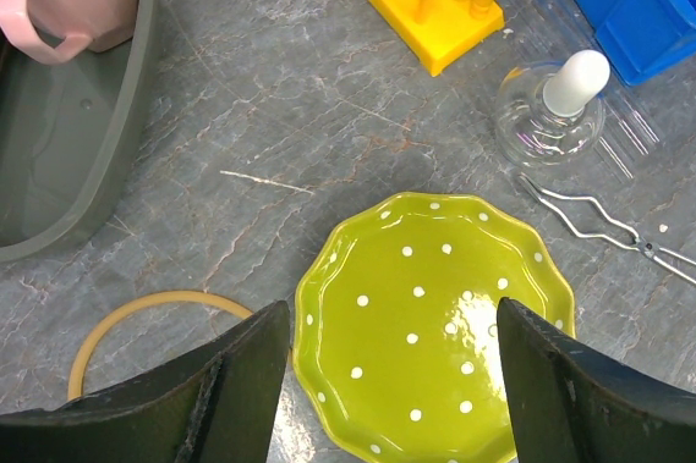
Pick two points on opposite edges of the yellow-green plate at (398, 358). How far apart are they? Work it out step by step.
Real size ≈ 19.0 cm
Opposite edges: (363, 458), (488, 204)
Size in the image = √((488 − 363)² + (458 − 204)²) = 283 px
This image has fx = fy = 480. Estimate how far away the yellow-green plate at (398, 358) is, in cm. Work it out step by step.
Distance from the camera = focal length × real size ÷ size in the image = 480 × 19.0 ÷ 283 = 32.2 cm
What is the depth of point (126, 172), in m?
0.322
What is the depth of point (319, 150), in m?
0.359
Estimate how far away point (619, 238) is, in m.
0.372
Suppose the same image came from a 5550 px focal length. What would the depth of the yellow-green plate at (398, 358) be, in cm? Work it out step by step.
Distance from the camera = focal length × real size ÷ size in the image = 5550 × 19.0 ÷ 283 = 372.6 cm
